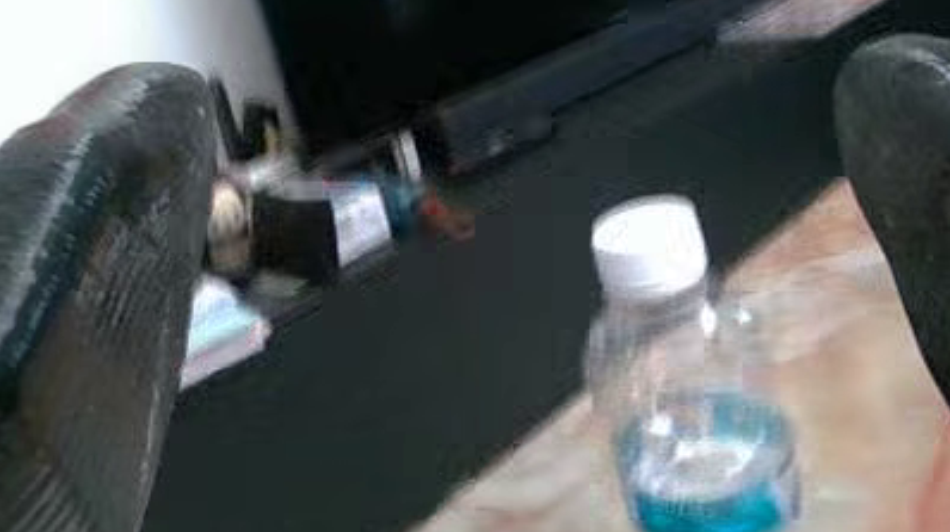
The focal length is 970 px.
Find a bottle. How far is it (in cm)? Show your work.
Pixel: (705, 456)
Opposite edges: (611, 448), (769, 401)
Apparent span = sqrt((769 - 611)**2 + (448 - 401)**2) = 165 px
Real span ~ 4.6 cm
Distance = focal length * real span / apparent span = 970 * 4.6 / 165 = 27.0 cm
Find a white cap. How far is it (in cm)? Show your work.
Pixel: (645, 242)
Opposite edges: (595, 262), (701, 235)
Apparent span = sqrt((701 - 595)**2 + (262 - 235)**2) = 109 px
Real span ~ 3.0 cm
Distance = focal length * real span / apparent span = 970 * 3.0 / 109 = 26.7 cm
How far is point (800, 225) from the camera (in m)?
0.55
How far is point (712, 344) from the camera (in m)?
0.26
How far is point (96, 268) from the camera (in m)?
0.07
